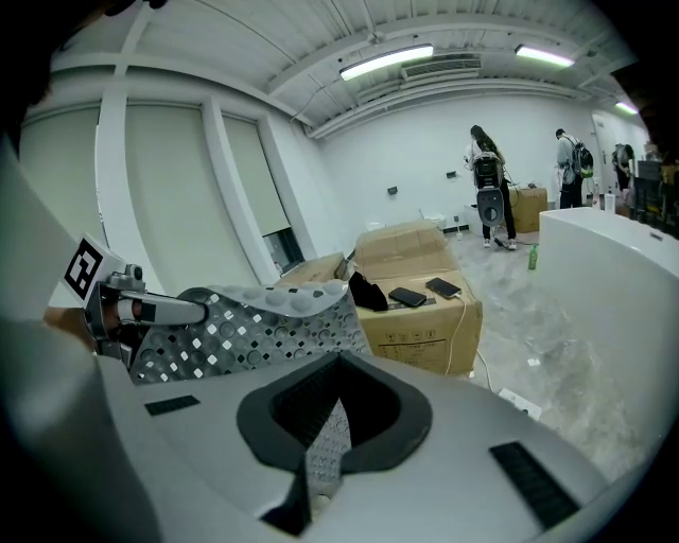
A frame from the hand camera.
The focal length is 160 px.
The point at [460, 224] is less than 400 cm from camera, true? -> Yes.
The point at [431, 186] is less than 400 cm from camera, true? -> Yes.
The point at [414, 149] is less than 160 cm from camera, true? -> No.
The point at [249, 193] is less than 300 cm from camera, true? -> Yes.
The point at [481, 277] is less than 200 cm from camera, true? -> Yes.
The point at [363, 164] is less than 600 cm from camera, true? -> Yes.
